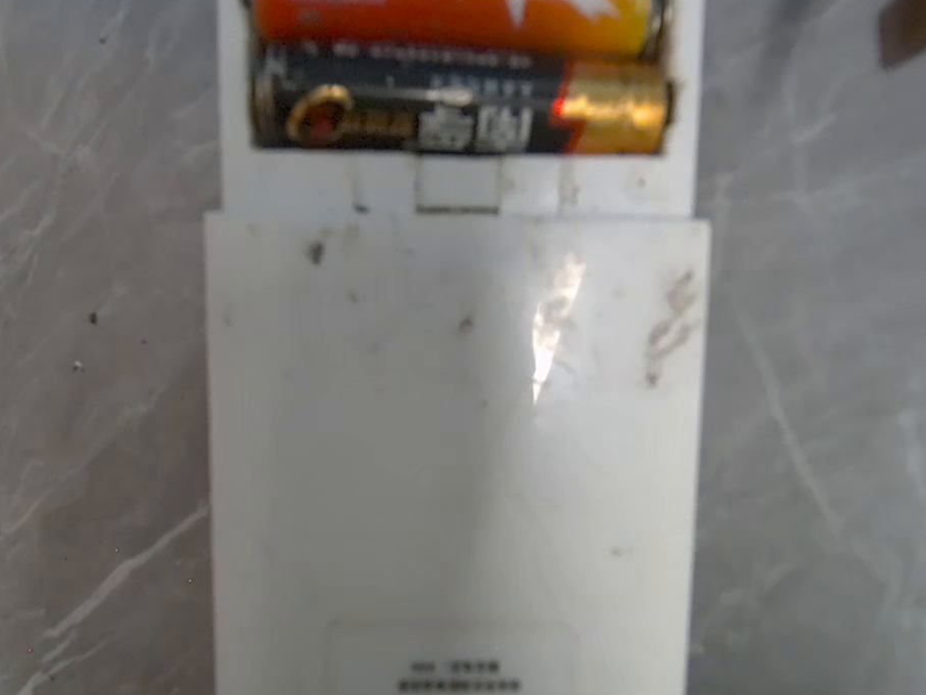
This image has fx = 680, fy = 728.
1. Report the depth value at the black battery.
[A] 12.4 centimetres
[B] 4.1 centimetres
[C] 7.1 centimetres
[C] 7.1 centimetres
2. The length of the black battery is what?
[A] 4.4 centimetres
[B] 2.3 centimetres
[A] 4.4 centimetres
